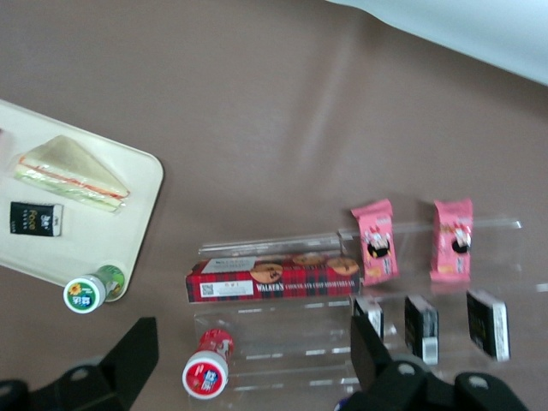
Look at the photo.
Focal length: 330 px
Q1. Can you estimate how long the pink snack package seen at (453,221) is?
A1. 12.1 cm

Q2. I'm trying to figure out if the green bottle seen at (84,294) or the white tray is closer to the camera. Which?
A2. the green bottle

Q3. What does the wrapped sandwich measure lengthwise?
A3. 17.1 cm

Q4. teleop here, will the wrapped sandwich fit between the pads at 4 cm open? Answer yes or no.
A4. no

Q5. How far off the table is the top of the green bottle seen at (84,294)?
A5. 8.6 cm

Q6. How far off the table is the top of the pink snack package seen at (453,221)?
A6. 6.7 cm

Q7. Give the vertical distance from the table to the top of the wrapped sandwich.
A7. 2.3 cm

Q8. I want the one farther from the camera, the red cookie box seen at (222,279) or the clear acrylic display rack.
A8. the clear acrylic display rack

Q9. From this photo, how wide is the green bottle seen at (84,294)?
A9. 4.8 cm

